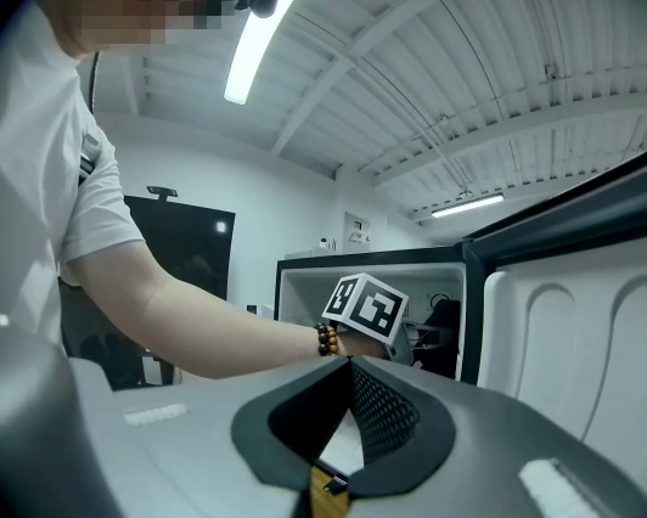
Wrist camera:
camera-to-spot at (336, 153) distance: 238 cm
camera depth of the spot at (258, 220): 199 cm
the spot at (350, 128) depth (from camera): 189 cm
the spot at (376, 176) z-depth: 274 cm
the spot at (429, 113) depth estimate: 142 cm
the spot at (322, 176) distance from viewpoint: 253 cm
